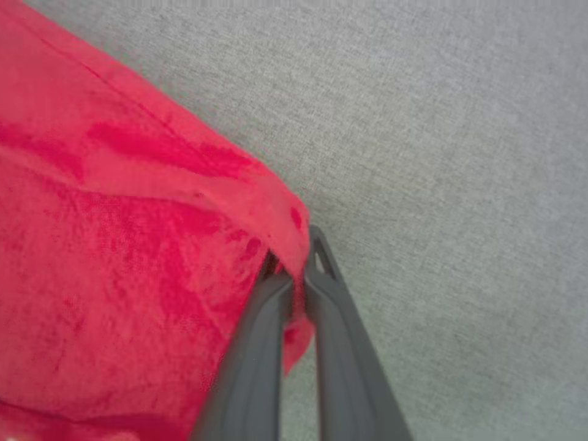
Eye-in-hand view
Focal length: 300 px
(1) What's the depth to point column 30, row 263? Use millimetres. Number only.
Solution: 127
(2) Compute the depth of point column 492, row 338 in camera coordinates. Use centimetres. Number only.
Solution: 14.0
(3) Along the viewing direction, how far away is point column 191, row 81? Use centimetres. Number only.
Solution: 13.8
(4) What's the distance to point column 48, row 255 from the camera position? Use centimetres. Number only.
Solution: 12.7
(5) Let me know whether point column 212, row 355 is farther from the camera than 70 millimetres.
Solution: Yes.
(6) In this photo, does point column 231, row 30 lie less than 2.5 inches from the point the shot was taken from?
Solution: No.
